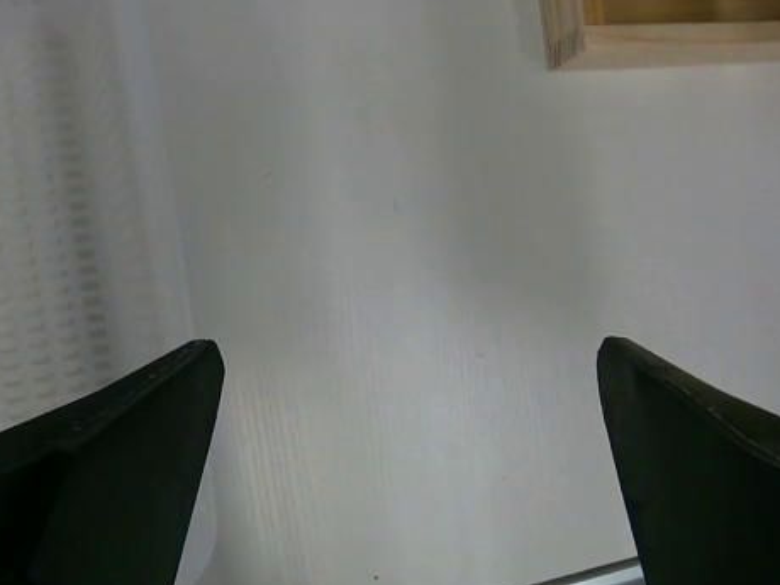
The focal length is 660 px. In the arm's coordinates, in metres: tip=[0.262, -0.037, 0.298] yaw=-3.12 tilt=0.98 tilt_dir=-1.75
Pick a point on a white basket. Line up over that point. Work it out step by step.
White basket: at (17, 278)
Spot straight below the gripper: (286, 337)
Gap right in the image: about -0.154 m
Gap up in the image: about 0.034 m
Image right, in the arm's axes = (cos(yaw), sin(yaw)) = (cos(-3.12), sin(-3.12)) = (-1.000, -0.022)
Image up, in the arm's axes = (-sin(yaw), cos(yaw)) = (0.022, -1.000)
Move = gap right * image right + gap up * image up = -0.154 * (-1.000, -0.022) + 0.034 * (0.022, -1.000) = (0.155, -0.031) m
Goal = tip + move = (0.262, -0.037) + (0.155, -0.031) = (0.417, -0.068) m
Length of the move = sqrt(0.155^2 + (-0.031)^2) = 0.158 m
Lined up before the move (within 0.02 m)? 0.158 >= 0.02, so no
